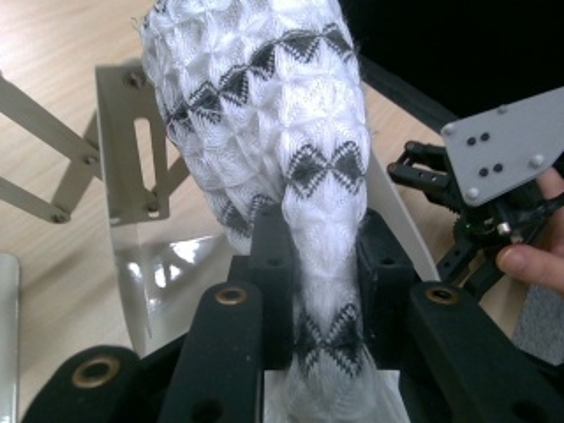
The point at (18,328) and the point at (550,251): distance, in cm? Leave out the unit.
34.2
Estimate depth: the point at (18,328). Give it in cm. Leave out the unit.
22.5
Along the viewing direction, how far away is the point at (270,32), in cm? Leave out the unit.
9.0
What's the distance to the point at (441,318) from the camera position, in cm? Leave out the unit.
6.5
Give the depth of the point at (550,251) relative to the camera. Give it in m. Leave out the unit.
0.256
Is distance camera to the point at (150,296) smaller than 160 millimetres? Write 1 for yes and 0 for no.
0
